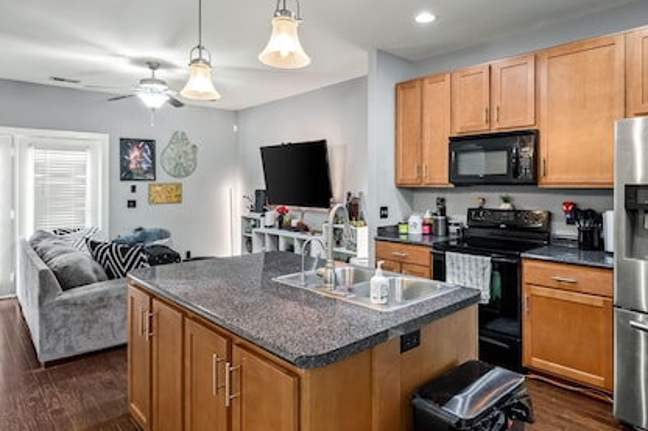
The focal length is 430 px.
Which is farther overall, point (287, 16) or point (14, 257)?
point (14, 257)

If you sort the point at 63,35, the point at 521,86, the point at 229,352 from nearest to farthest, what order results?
1. the point at 229,352
2. the point at 521,86
3. the point at 63,35

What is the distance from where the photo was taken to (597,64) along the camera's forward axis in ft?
8.98

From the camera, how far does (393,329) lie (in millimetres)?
1458

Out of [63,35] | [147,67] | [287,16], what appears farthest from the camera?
[147,67]

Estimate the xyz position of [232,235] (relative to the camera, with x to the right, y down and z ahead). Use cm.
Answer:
(-153, 33, 771)

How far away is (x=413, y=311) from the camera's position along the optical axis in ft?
5.28

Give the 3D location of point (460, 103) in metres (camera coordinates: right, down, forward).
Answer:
(1.19, -0.97, 3.58)

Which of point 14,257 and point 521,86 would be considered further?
point 14,257

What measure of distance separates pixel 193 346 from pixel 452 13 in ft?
9.18

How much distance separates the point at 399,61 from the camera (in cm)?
415

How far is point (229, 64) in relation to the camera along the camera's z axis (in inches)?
186

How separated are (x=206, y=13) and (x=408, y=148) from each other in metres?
2.05

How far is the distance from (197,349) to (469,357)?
45.7 inches

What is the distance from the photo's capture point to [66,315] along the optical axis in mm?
3693

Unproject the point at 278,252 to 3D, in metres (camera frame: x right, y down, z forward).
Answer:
(-0.31, 0.26, 3.15)

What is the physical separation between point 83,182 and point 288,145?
2810 mm

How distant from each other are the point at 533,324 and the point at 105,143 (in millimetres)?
5851

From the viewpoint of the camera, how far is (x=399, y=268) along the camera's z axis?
3756 millimetres

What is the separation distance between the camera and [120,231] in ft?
21.2

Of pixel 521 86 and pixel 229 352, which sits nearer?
pixel 229 352

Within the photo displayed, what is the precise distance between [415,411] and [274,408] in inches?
20.0

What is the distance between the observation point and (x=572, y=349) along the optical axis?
8.79ft
